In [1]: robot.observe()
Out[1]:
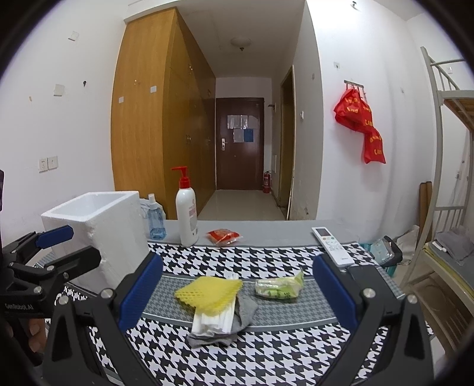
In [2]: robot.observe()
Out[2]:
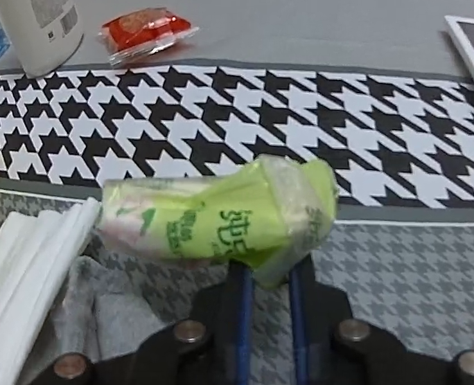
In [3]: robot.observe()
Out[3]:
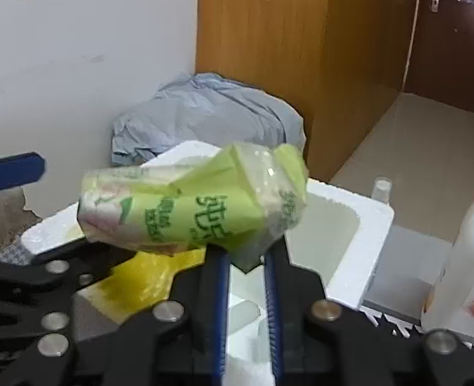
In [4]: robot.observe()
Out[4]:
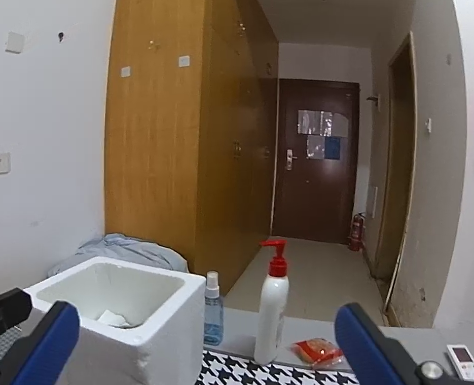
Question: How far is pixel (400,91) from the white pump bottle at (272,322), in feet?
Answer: About 8.9 ft, straight-line.

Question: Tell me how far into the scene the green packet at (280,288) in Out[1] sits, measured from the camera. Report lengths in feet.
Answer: It's 0.9 ft away.

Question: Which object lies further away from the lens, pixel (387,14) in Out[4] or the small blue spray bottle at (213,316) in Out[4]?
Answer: Pixel (387,14) in Out[4] is deeper.

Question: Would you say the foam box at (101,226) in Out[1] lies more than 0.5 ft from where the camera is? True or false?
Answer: True

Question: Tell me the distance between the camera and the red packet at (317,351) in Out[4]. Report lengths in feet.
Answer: That's 1.5 ft.

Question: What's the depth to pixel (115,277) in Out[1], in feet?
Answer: Estimated at 0.8 ft.

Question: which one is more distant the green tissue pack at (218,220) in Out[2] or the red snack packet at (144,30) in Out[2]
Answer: The red snack packet is more distant.

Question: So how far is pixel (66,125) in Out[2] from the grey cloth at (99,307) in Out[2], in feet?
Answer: My estimate is 0.5 ft.

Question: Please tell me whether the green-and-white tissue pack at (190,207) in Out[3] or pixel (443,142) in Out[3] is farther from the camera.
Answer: Pixel (443,142) in Out[3].

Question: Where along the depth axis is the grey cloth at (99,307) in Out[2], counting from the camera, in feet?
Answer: 0.5 ft or so.

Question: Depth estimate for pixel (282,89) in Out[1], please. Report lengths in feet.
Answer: The camera is 7.7 ft from pixel (282,89) in Out[1].

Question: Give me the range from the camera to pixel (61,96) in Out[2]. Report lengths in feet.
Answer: The depth is 0.9 ft.

